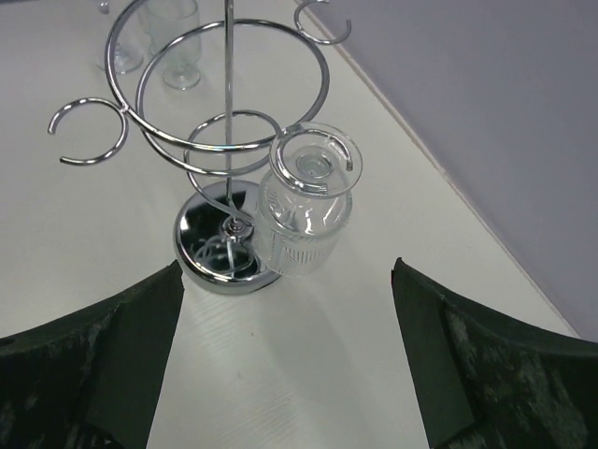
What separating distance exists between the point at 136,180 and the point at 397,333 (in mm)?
371

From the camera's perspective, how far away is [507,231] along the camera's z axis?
0.50 metres

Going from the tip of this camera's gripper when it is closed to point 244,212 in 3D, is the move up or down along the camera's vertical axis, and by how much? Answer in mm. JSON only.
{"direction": "up", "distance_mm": 36}

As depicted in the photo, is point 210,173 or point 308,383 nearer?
point 210,173

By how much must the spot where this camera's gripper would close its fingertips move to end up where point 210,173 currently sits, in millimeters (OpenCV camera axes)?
(-61, -59, 121)

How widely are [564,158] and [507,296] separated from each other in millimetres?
178

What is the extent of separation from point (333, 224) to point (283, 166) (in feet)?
0.18

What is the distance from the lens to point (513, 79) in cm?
41.7

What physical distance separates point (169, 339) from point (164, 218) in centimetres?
33.6

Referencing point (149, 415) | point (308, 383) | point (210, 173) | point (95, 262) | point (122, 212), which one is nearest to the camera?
point (149, 415)

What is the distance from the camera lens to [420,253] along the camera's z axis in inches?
18.75

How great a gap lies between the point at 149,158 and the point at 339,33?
42.5 cm

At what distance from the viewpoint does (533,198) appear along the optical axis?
1.478ft

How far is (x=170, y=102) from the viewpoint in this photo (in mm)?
542

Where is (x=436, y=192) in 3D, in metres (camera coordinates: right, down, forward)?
(0.196, -0.050, 0.531)

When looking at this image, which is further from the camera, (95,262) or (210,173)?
(95,262)

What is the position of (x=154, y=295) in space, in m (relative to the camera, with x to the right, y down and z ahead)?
(-0.049, 0.023, 0.122)

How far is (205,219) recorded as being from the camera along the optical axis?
42.8 cm

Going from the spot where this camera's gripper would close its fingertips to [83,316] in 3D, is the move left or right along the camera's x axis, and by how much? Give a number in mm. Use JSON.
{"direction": "left", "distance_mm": 51}

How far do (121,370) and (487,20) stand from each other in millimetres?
499

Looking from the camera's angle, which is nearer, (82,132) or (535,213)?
(535,213)

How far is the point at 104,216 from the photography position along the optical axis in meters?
0.43

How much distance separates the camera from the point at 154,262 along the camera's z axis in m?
0.42

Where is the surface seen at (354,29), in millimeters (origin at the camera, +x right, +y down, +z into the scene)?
(92, -344, 636)

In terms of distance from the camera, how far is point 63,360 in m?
0.08

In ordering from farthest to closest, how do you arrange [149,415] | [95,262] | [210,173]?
[95,262], [210,173], [149,415]

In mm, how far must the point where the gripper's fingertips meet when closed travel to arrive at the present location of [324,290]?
289
